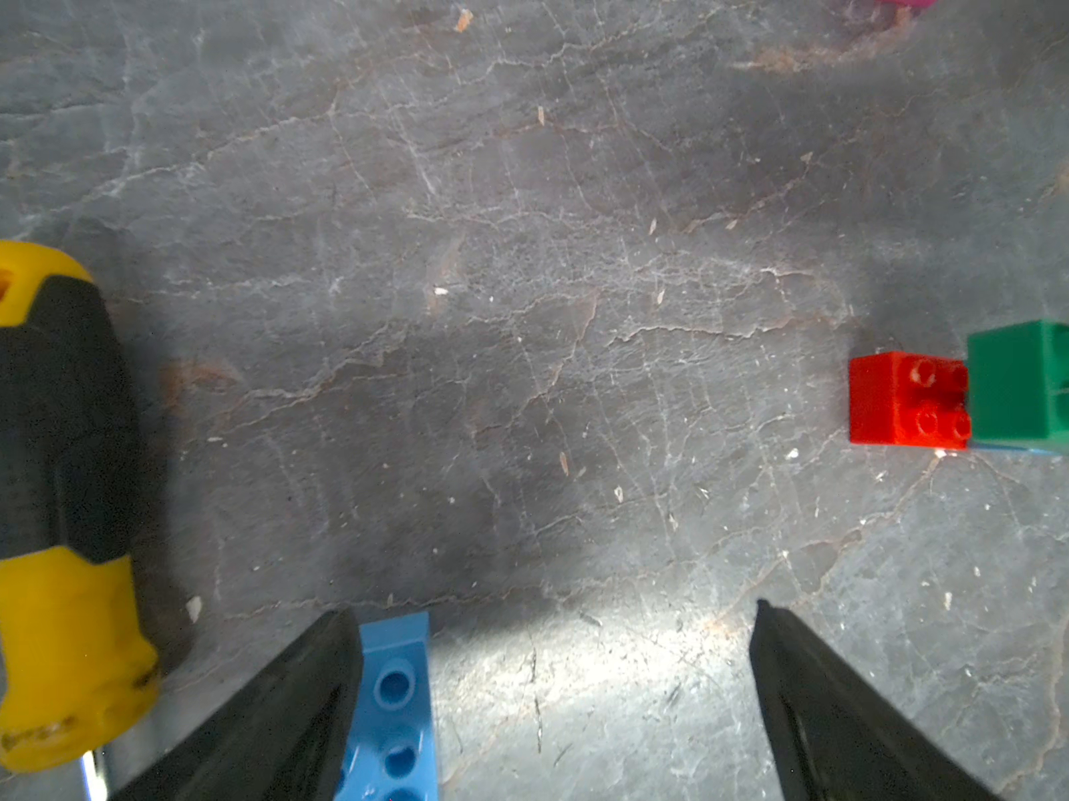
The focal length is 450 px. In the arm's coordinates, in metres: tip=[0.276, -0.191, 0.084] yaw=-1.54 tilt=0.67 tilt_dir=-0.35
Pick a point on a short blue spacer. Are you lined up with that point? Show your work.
Short blue spacer: pixel (388, 765)
Spot straight below the gripper: (492, 567)
Gap right in the image ≈ -0.032 m
Gap up in the image ≈ -0.036 m
Image right, in the arm's axes = (cos(yaw), sin(yaw)) = (cos(-1.54), sin(-1.54)) = (0.031, -1.000)
Image up, in the arm's axes = (-sin(yaw), cos(yaw)) = (1.000, 0.031)
Move = gap right · image right + gap up · image up = -0.032 · (0.031, -1.000) + (-0.036) · (1.000, 0.031) = (-0.037, 0.031) m
Goal = tip + move = (0.276, -0.191) + (-0.037, 0.031) = (0.239, -0.160) m
Length of the move = √((-0.037)² + 0.031²) = 0.048 m
Lined up (within 0.02 m)? 0.048 ≥ 0.02, so no
